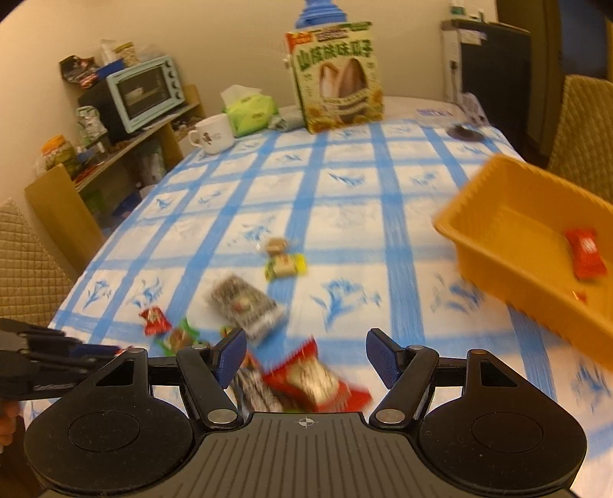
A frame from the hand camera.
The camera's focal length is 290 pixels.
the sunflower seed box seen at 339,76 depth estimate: 512 millimeters
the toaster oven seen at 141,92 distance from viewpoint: 984 millimeters
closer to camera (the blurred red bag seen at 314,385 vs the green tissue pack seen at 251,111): The blurred red bag
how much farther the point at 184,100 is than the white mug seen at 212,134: 638 millimeters
